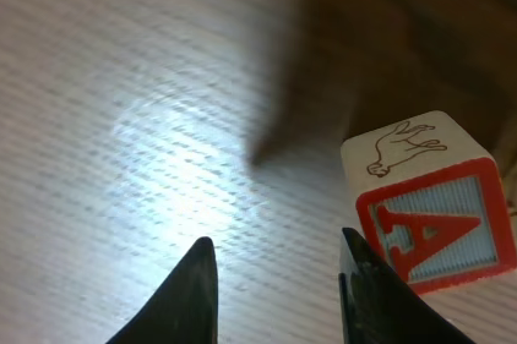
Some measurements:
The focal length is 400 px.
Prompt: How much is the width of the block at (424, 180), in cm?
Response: 2.9

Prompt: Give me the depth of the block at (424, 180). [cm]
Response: 8.0

